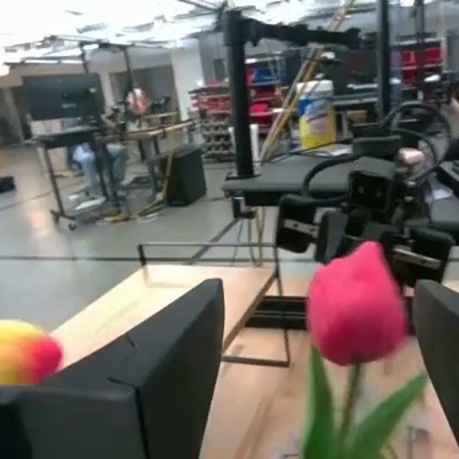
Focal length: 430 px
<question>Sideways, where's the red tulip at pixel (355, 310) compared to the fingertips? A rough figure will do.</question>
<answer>Around 2 centimetres right.</answer>
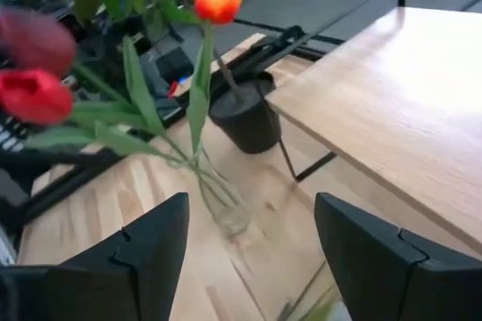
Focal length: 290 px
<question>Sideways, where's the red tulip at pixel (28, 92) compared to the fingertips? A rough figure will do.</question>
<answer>Around 13 centimetres left.</answer>
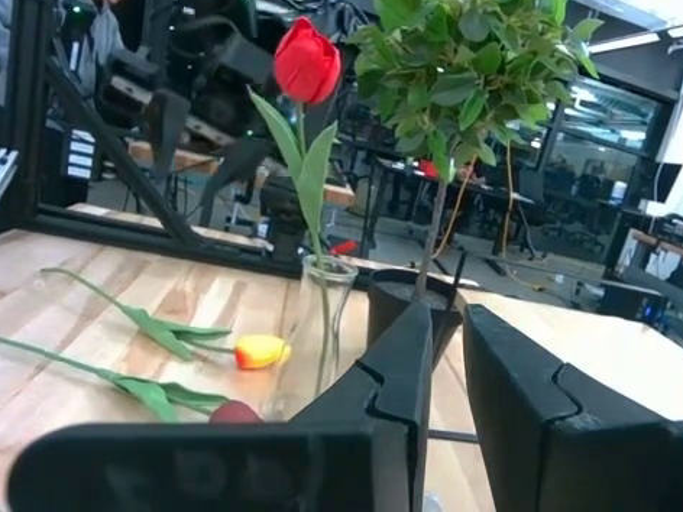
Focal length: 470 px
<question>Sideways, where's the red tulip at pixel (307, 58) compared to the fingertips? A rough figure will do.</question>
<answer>Around 7 centimetres left.</answer>
